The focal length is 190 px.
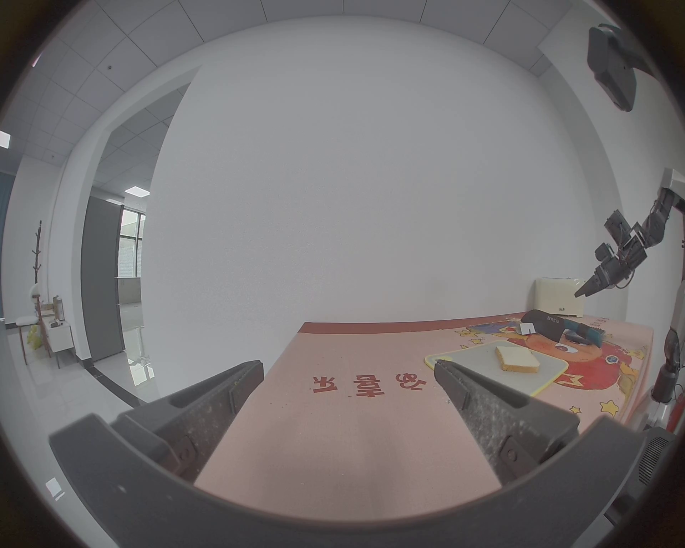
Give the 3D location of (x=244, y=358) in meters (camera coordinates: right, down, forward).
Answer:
(-0.364, 0.314, 0.604)

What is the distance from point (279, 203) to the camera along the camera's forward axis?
1.985 ft

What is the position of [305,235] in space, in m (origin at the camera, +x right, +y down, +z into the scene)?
(-0.124, -0.128, 0.611)

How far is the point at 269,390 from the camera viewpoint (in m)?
0.231

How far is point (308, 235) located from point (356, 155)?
0.343 m

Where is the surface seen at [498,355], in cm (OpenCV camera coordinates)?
(31.6, 16.8, 29.1)

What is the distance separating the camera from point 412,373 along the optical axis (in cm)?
28.6

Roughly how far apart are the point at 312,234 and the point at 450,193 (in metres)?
0.539

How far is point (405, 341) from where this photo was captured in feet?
1.427

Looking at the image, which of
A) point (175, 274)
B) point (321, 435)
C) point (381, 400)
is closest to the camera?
point (321, 435)

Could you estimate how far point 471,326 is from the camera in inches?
20.57

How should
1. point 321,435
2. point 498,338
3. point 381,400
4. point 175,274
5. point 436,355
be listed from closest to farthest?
point 321,435
point 381,400
point 436,355
point 498,338
point 175,274

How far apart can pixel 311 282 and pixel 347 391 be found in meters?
0.411

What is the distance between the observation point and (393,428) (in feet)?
0.540

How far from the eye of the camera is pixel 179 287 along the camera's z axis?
0.605 meters

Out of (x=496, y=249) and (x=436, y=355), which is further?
(x=496, y=249)

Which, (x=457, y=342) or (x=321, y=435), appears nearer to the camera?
(x=321, y=435)

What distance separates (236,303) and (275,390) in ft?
1.558

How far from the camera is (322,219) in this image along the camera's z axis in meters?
0.612

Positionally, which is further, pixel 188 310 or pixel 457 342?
pixel 188 310

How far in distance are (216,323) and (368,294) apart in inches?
22.63

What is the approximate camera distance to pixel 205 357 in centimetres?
60.8

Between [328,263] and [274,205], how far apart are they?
275mm
